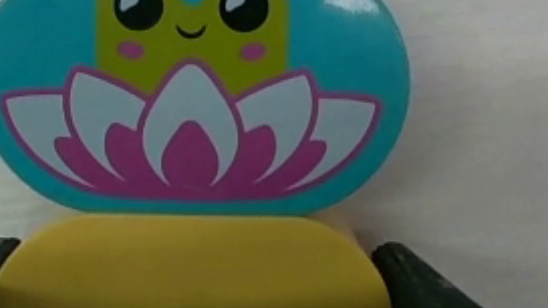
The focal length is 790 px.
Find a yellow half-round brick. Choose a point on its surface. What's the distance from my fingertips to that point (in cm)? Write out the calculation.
Where the fingertips would meet: pixel (188, 261), depth ≈ 14.9 cm
Yellow half-round brick: pixel (97, 274), depth ≈ 11.6 cm
Ahead = object depth - fingertip depth = 11.6 - 14.9 = -3.3 cm
Right of the fingertips ≈ -1.2 cm
Down from the fingertips ≈ -0.2 cm
Distance = √(ahead² + right² + down²) = √((-3.3)² + (-1.2)² + (-0.2)²) = 3.5 cm
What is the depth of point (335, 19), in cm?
10.9
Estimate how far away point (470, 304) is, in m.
0.11
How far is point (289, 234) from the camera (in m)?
0.12
